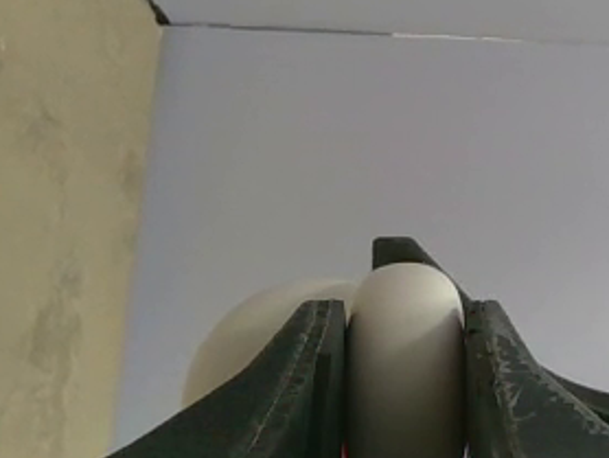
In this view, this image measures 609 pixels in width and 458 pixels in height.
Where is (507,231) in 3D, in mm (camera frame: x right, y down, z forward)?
(193, 2, 794)

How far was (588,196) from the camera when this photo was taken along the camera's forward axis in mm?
797

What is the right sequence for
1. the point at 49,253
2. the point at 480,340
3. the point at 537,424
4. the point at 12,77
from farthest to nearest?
the point at 49,253
the point at 12,77
the point at 480,340
the point at 537,424

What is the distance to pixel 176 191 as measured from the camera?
2.718 feet

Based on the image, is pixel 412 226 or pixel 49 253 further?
pixel 412 226

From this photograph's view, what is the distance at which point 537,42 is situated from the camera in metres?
0.839

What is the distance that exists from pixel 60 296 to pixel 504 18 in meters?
0.467

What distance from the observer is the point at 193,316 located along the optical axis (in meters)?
0.798

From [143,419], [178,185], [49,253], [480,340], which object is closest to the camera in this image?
[480,340]

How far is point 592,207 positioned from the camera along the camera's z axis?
2.605 feet

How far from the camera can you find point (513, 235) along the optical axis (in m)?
0.794

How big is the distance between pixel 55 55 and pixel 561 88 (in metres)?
0.481

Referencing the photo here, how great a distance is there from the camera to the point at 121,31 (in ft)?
2.372

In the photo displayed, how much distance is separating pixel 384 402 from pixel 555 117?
74.1 centimetres

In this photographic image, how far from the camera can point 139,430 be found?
30.54 inches

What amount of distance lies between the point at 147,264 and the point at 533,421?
74.0 cm

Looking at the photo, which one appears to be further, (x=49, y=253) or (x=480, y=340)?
(x=49, y=253)

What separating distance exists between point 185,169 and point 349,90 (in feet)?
0.573

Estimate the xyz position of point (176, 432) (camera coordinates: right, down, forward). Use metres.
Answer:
(-0.013, 0.021, 0.091)

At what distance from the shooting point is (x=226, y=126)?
84.3 centimetres

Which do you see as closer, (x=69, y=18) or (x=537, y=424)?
(x=537, y=424)

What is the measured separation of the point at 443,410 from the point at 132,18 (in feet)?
2.203

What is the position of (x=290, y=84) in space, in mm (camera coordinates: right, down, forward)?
(-12, -143, 850)
